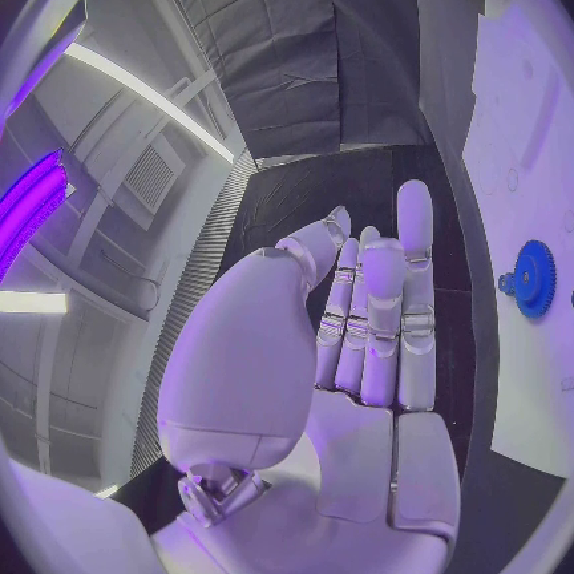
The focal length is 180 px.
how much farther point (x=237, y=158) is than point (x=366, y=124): 0.89m
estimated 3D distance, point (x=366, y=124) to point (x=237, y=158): 1.40m
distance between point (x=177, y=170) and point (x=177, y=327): 1.51m
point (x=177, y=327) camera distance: 1.20m
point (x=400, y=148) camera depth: 0.85m
